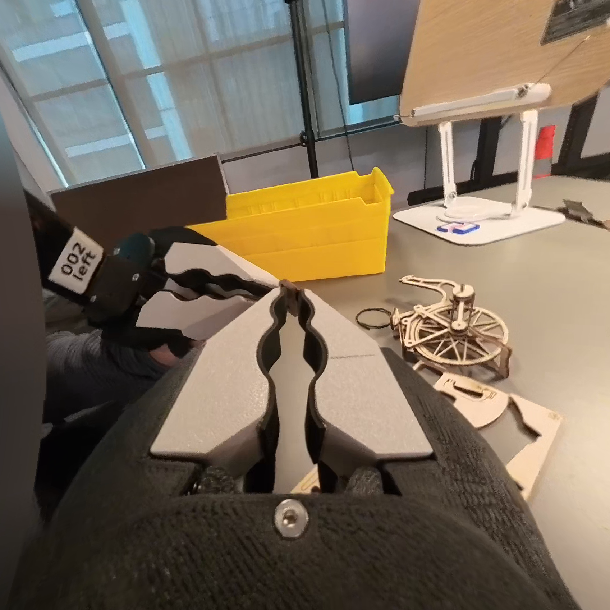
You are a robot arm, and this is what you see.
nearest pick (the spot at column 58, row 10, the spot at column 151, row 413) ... The spot at column 151, row 413.
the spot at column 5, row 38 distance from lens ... 6.8 feet.
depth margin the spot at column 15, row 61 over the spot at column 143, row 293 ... 6.3 feet.
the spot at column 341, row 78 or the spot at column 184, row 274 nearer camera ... The spot at column 184, row 274.
